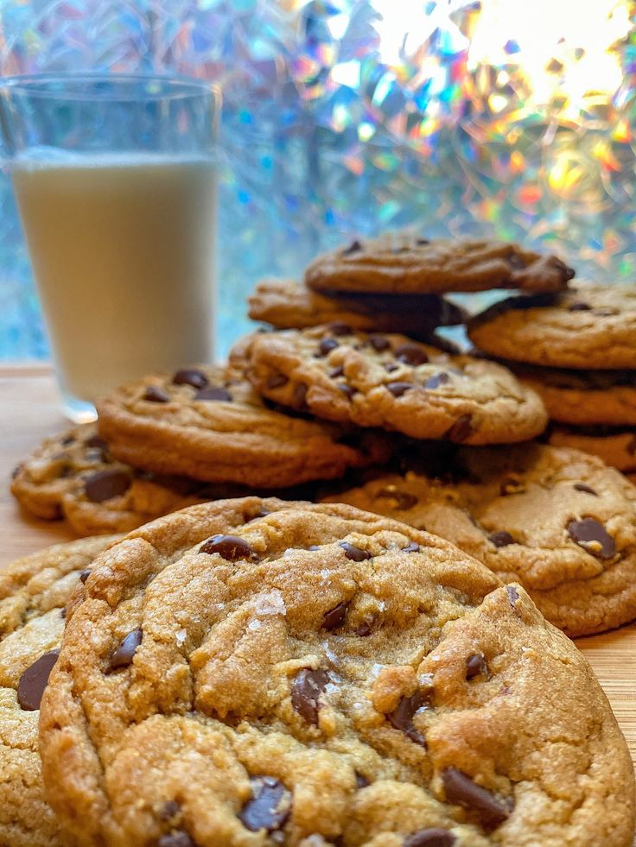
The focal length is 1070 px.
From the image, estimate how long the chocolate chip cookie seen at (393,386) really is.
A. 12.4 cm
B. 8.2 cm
B. 8.2 cm
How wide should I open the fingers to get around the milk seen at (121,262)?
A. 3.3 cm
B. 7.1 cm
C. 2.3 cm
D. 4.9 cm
B. 7.1 cm
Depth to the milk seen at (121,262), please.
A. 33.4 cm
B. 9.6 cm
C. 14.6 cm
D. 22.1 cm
A. 33.4 cm
